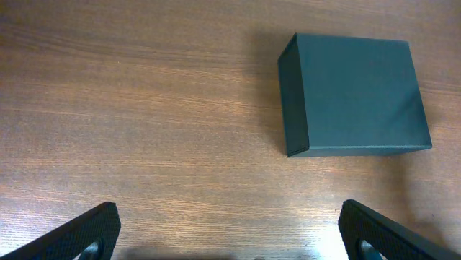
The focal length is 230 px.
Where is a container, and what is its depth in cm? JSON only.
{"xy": [356, 94], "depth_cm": 34.9}
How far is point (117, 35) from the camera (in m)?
0.40
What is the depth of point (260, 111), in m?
0.41
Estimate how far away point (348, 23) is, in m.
0.49
